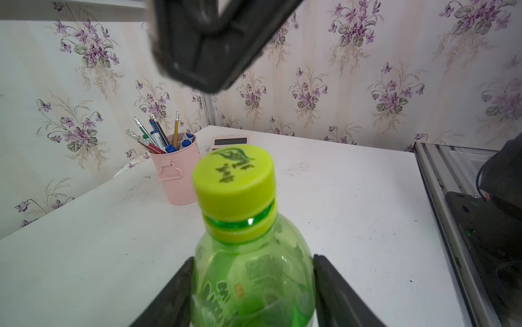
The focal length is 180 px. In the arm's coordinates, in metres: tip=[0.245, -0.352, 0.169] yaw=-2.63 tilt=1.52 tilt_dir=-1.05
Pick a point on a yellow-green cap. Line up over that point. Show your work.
Yellow-green cap: at (234, 181)
Spot straight below the gripper: (258, 265)
Offset right in the image ≈ -0.005 m
Offset up in the image ≈ -0.006 m, after correcting for the viewing angle (in raw pixels, the point is above the landing spot)
Image right, in the arm's axes = (cos(yaw), sin(yaw)) = (cos(-2.63), sin(-2.63)) = (-0.872, -0.490)
Image up, in the arm's axes = (-sin(yaw), cos(yaw)) = (0.490, -0.872)
Move = offset right * image right + offset up * image up = -0.005 * (-0.872, -0.490) + (-0.006) * (0.490, -0.872) = (0.001, 0.008) m
Goal = tip + move = (0.245, -0.352) + (0.001, 0.008) = (0.246, -0.344) m
Distance to move = sqrt(0.001^2 + 0.008^2) = 0.008 m
Lined up before moving (within 0.02 m)? 0.008 < 0.02, so yes
